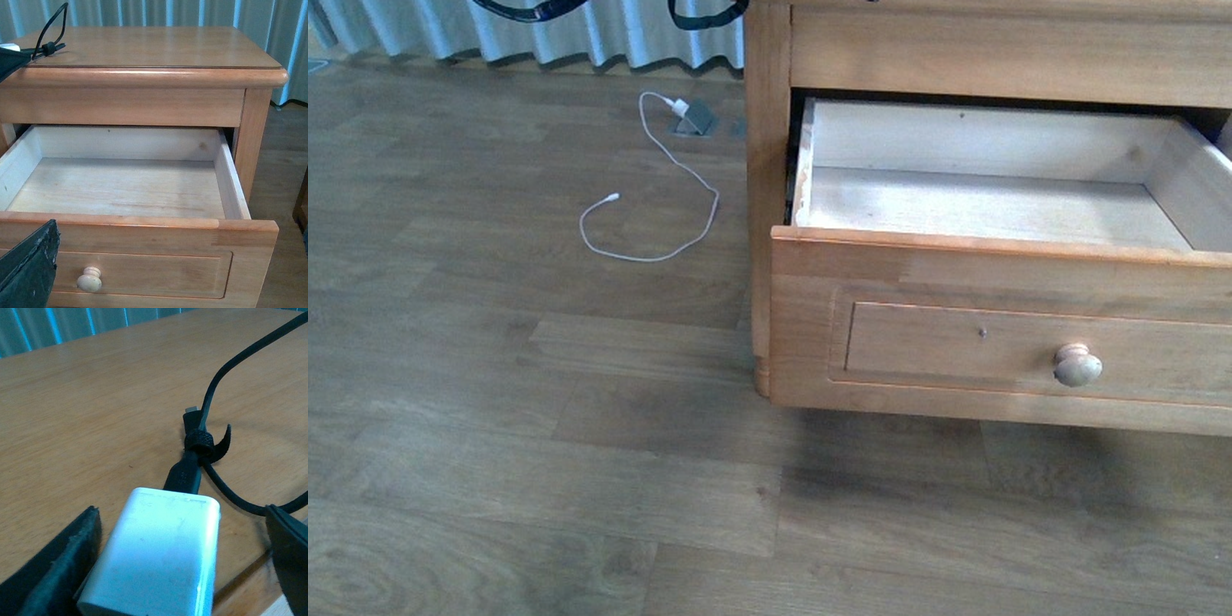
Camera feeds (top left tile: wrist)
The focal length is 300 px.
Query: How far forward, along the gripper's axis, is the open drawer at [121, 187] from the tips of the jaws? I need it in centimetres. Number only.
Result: 33.7
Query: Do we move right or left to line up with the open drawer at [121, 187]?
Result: left
